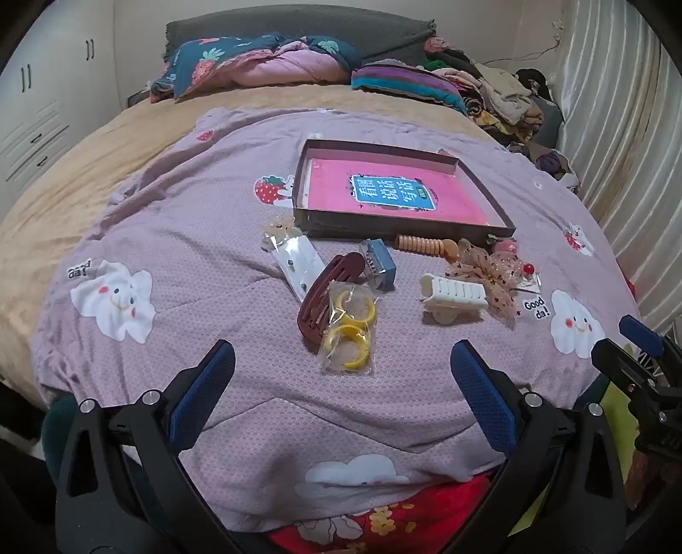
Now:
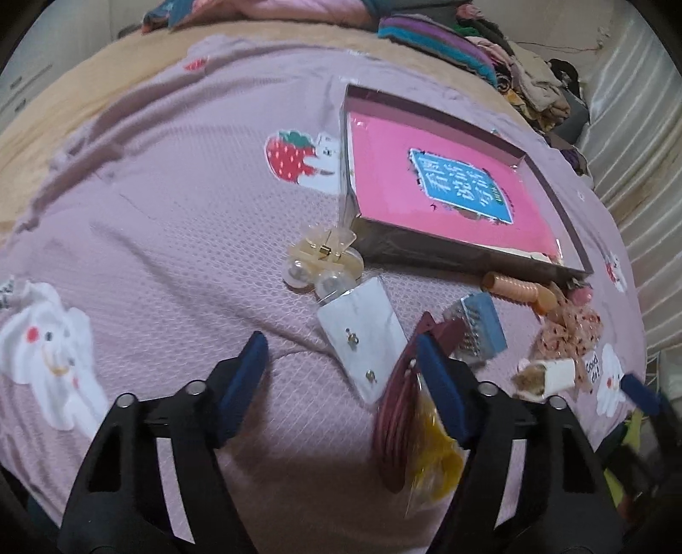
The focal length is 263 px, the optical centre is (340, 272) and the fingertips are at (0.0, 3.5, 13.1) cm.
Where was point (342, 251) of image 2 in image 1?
[289, 226]
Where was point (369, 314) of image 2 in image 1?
[301, 253]
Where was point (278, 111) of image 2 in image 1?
[262, 164]
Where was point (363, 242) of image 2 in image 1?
[301, 223]
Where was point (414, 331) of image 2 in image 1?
[330, 263]
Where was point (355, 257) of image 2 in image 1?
[297, 230]
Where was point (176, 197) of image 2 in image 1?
[200, 216]
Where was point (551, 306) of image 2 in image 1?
[457, 252]
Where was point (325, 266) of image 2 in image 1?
[279, 233]
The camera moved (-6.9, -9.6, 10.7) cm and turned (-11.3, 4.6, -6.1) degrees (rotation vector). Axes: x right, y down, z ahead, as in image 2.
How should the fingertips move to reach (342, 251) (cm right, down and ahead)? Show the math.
In image 1: (289, 226)
Lens distortion: small
Without the rotation = (289, 226) rotated by (11.3, -4.6, 6.1) degrees = (271, 162)
Parallax in y = 162 - 251 = -89 px
Pixels from centre = 162 - 272 = -110 px
Depth = (focal length * move down - pixels from centre * move ahead) / parallax = (263 * (-9.6) - (-110) * 10.7) / (-89) = (-2524.8 - (-1177)) / (-89) = -1347.8 / (-89) = 15.1 cm
Right of the camera = (x - centre x) * depth / focal length = (342 - 340) * 15.1 / 263 = 0.1 cm
Down from the camera = (y - centre y) * depth / focal length = (251 - 272) * 15.1 / 263 = -1.2 cm
Offset = (right, down, depth) - fingertips = (0.1, -1.2, 15.1) - (0.0, 3.5, 13.1) = (0.1, -4.7, 2.0) cm
Would the fingertips close on that exact spot? no
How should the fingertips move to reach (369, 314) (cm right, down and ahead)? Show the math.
In image 1: (301, 253)
Lens distortion: small
Without the rotation = (301, 253) rotated by (11.3, -4.6, 6.1) degrees = (282, 193)
Parallax in y = 193 - 314 = -121 px
Pixels from centre = 193 - 272 = -79 px
Depth = (focal length * move down - pixels from centre * move ahead) / parallax = (263 * (-9.6) - (-79) * 10.7) / (-121) = (-2524.8 - (-845.3)) / (-121) = -1679.5 / (-121) = 13.9 cm
Right of the camera = (x - centre x) * depth / focal length = (369 - 340) * 13.9 / 263 = 1.5 cm
Down from the camera = (y - centre y) * depth / focal length = (314 - 272) * 13.9 / 263 = 2.2 cm
Offset = (right, down, depth) - fingertips = (1.5, 2.2, 13.9) - (0.0, 3.5, 13.1) = (1.5, -1.3, 0.8) cm
Would the fingertips close on that exact spot? maybe
